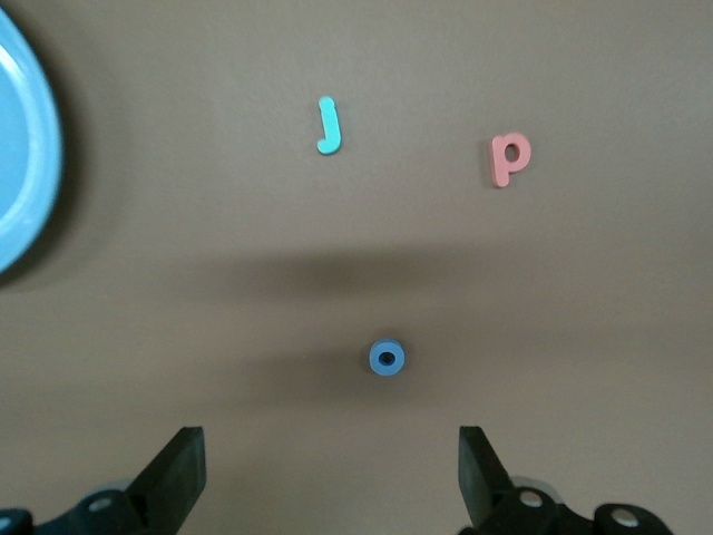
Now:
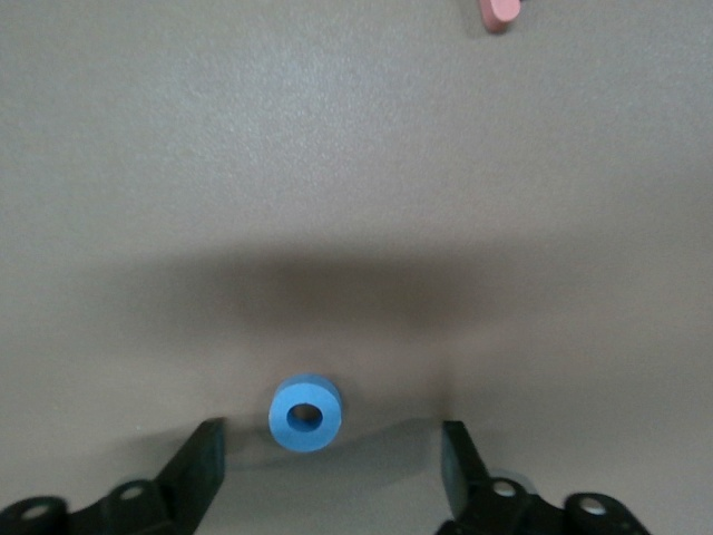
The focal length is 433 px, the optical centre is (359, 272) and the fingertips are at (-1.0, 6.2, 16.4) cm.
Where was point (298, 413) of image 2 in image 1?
[382, 356]
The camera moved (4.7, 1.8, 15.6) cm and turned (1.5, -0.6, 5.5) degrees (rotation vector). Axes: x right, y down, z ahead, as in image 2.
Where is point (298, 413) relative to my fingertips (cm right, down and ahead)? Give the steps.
Match in image 1: (382, 356)
Lens distortion: small
Corrected for the turn = (382, 356) rotated by (-1.5, 0.6, -5.5) degrees = (395, 365)
Disparity in x = 395 − 298 = 97 px
Pixels from centre = 395 − 359 = 36 px
Depth = (focal length × move right − pixels from centre × move ahead) ÷ disparity = (433 × 4.7 − 36 × 15.6) ÷ 97 = (2035.1 − 561.6) ÷ 97 = 1473.5 ÷ 97 = 15.2 cm
Right of the camera = (x − centre x) × depth ÷ focal length = (298 − 359) × 15.2 ÷ 433 = -2.1 cm
Down from the camera = (y − centre y) × depth ÷ focal length = (413 − 272) × 15.2 ÷ 433 = 4.9 cm
From the fingertips = (right, down, depth) − fingertips = (-2.1, 4.9, 15.2) − (-1.0, 6.2, 16.4) = (-1.1, -1.3, -1.2) cm
Would the fingertips close on that exact spot? maybe
